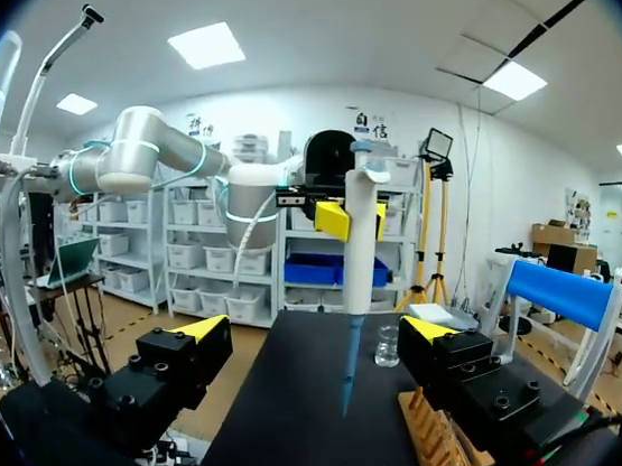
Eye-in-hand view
- depth of the pipette seen at (359,244)
Give it in metres.
- 0.18m.
- How far does the point at (245,64) lie from the point of view of this shot? Give it in metres.
- 1.93m.
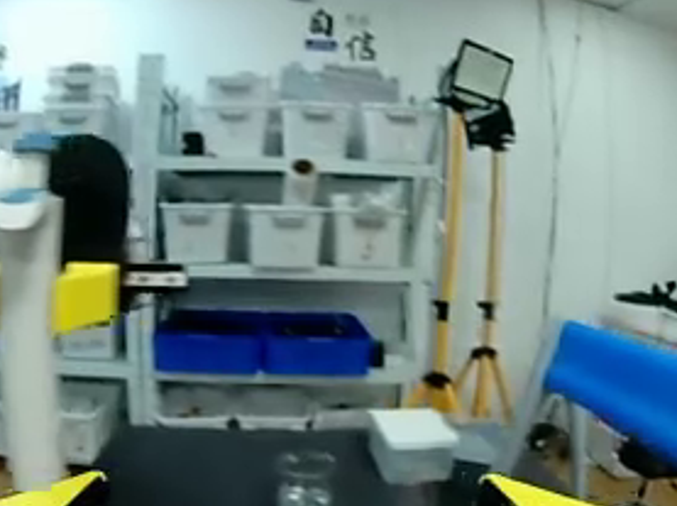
- depth of the point at (142,118)
Give it in metres.
- 1.87m.
- How far does the point at (372,204) lie from the point of view of this shot? Give it in metres.
- 1.87m.
